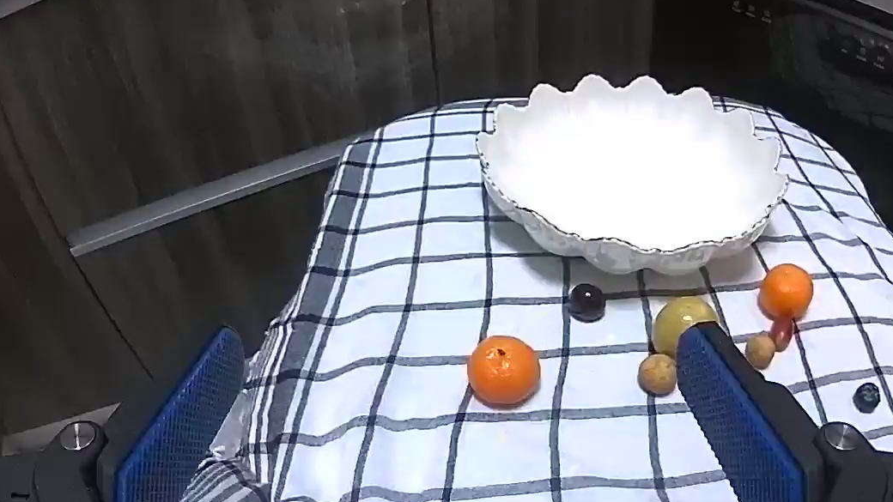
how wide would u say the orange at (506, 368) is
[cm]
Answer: around 4.5 cm
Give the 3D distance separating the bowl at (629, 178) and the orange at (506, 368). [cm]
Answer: around 27.7 cm
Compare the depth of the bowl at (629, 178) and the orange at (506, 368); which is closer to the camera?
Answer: the orange
